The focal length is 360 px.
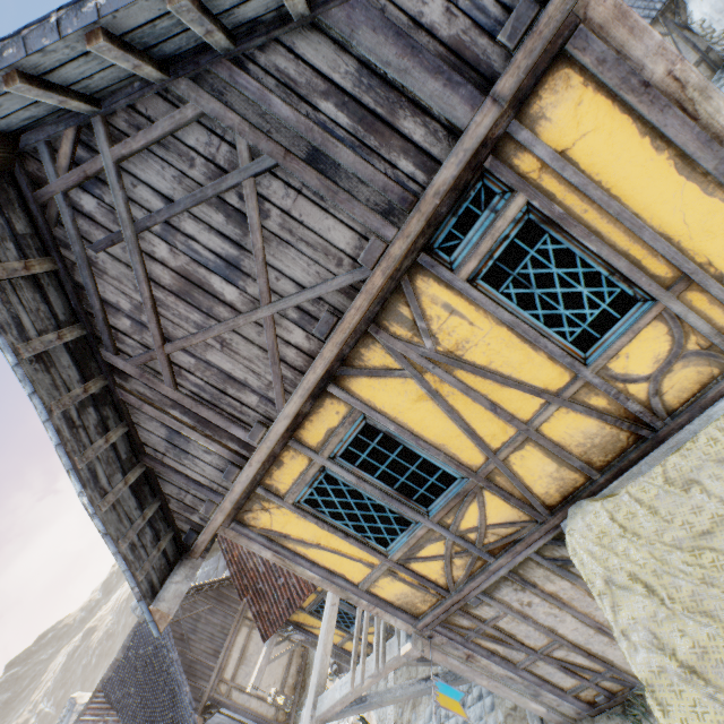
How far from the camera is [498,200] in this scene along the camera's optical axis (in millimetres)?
2721

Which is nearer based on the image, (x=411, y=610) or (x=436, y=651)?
(x=411, y=610)

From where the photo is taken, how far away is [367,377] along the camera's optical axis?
3.40 meters

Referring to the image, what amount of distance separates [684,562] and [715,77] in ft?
50.0

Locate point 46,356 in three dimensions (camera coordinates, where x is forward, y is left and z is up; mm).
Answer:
(2838, 2470, 40)

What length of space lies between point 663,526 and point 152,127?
4753 millimetres

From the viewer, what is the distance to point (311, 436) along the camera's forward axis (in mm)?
3730

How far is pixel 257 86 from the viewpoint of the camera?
234 cm

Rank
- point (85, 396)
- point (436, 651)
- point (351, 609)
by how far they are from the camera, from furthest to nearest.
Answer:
point (351, 609)
point (436, 651)
point (85, 396)

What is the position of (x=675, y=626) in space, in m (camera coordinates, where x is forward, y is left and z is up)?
(2.40, -2.08, -1.75)

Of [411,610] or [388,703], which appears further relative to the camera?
[388,703]

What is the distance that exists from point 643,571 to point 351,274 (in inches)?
124

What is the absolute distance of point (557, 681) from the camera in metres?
4.95

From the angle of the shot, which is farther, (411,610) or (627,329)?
(411,610)

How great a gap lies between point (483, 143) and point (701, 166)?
1501 millimetres

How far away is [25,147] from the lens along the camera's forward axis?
2629mm

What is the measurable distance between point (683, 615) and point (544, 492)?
139 centimetres

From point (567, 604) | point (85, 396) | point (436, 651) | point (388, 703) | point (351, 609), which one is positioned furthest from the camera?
point (351, 609)

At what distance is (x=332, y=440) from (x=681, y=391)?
3.18 metres

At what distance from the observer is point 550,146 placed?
256 centimetres

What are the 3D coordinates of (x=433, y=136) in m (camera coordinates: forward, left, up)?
(2.39, -0.47, 1.49)

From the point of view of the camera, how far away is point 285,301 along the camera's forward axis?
2.90m

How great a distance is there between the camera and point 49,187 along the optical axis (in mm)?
2730
